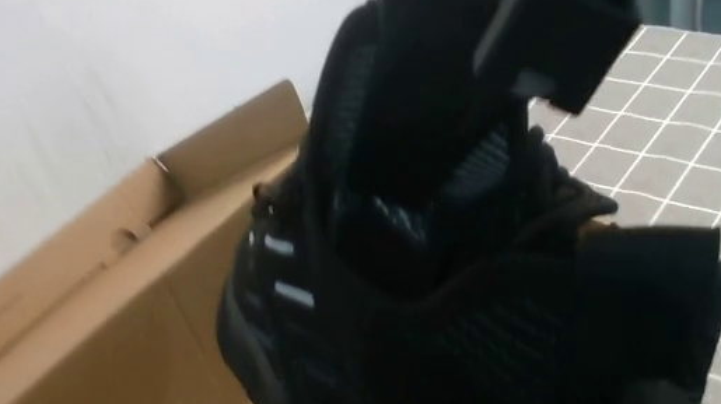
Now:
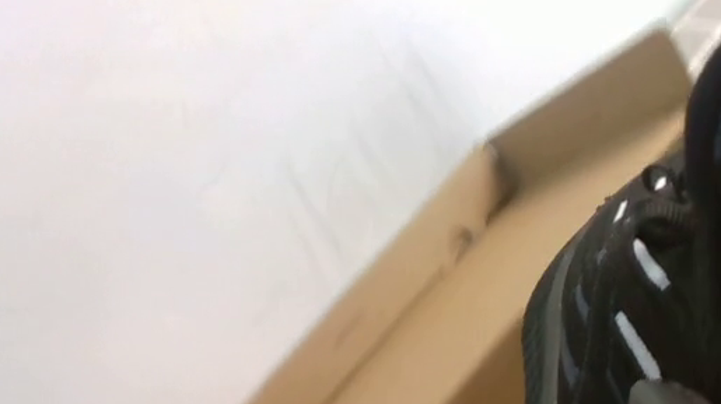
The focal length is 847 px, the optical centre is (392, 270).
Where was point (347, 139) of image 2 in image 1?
[20, 134]
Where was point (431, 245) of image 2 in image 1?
[95, 241]
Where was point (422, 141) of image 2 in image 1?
[95, 148]
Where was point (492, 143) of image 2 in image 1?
[160, 160]
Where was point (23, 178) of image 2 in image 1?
out of view
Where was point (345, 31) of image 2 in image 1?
[25, 38]
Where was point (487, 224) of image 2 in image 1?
[152, 227]
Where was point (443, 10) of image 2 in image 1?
[123, 36]
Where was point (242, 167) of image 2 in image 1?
out of view
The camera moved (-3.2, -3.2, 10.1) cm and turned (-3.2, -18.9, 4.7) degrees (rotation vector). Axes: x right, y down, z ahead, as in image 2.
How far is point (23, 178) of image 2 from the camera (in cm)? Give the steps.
In image 1: out of view, so can't triangulate
Depth ≈ 42.6 cm
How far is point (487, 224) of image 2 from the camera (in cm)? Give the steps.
In image 1: (152, 227)
Lens distortion: small
With the camera's turn undone = (152, 227) rotated by (3.2, 18.9, -4.7) degrees = (432, 189)
Shift in x = 432 − 487 = -55 px
Pixels from centre = 432 − 392 = 40 px
Depth = (focal length × move right − pixels from centre × move ahead) ÷ shift = (847 × (-3.2) − 40 × 10.1) ÷ (-55) = (-2710.4 − 404) ÷ (-55) = -3114.4 ÷ (-55) = 56.6 cm
